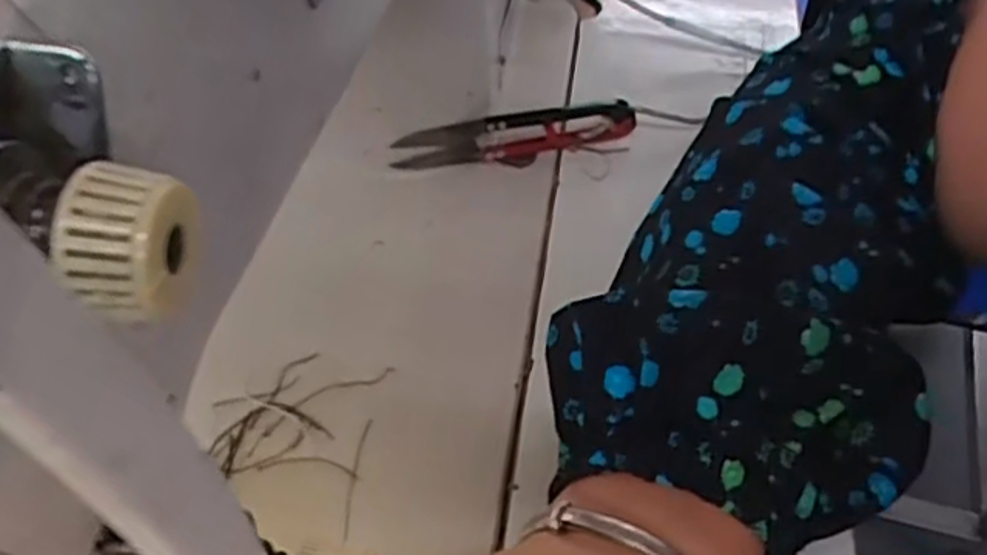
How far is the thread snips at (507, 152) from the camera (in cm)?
39.5
